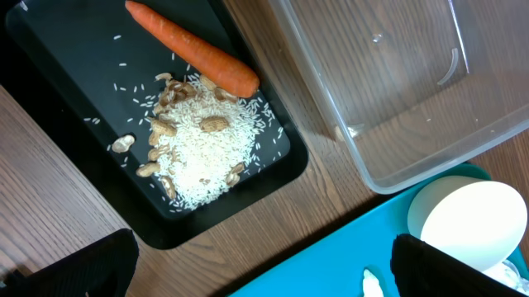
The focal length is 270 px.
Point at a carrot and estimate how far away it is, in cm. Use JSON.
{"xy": [219, 66], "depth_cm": 23.6}
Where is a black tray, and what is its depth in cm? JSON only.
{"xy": [52, 29], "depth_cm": 23.8}
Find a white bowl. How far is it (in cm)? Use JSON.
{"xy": [467, 214], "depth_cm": 28.5}
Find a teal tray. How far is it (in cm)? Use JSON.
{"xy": [320, 272], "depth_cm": 34.5}
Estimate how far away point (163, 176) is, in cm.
28.2
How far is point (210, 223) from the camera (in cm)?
28.2
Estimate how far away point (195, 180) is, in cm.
28.5
